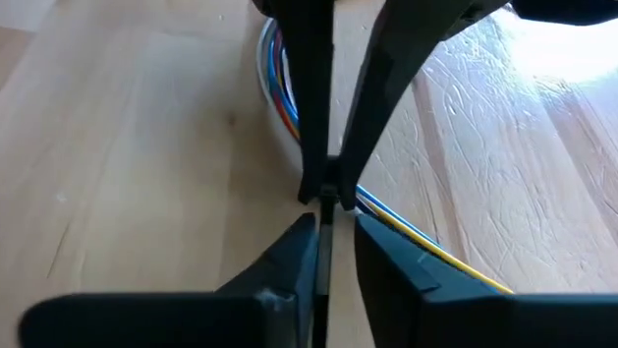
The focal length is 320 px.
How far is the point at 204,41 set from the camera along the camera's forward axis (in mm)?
153

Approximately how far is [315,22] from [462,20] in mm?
44

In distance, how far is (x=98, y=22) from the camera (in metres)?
0.14

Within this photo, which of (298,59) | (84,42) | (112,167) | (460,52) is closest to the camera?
(298,59)

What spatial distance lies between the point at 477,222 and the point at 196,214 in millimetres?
113

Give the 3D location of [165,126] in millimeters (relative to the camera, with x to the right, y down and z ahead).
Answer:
(-57, -19, 126)

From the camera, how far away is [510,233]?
13.6 centimetres

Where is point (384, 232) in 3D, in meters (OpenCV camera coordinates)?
(0.021, 0.016, 0.087)

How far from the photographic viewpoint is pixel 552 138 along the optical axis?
6.82 inches

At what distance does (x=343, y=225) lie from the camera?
121 mm

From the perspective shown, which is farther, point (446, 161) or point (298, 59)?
point (446, 161)

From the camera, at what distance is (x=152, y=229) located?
10.6 cm

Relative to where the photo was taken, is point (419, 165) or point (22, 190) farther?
point (419, 165)

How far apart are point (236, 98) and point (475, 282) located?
0.12 metres

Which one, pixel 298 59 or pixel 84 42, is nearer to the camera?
pixel 298 59

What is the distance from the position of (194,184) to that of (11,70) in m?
0.09

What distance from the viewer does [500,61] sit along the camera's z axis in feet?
0.66

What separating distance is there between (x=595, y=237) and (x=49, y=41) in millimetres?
256

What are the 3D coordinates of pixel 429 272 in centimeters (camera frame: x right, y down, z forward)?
(2.5, 2.0, 6.5)

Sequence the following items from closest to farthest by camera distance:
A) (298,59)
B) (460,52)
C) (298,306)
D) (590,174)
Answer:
(298,306) < (298,59) < (590,174) < (460,52)

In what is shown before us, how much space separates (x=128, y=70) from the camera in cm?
13.6

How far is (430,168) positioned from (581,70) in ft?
0.53

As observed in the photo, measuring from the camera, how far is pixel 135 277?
3.84 inches
